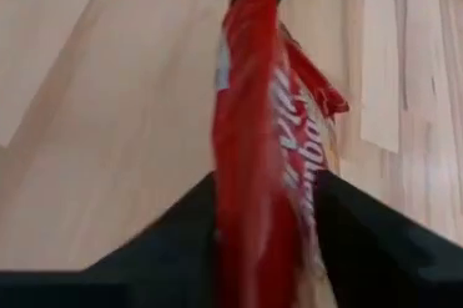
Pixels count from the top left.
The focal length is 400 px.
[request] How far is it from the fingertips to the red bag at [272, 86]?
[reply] 0.027 meters.
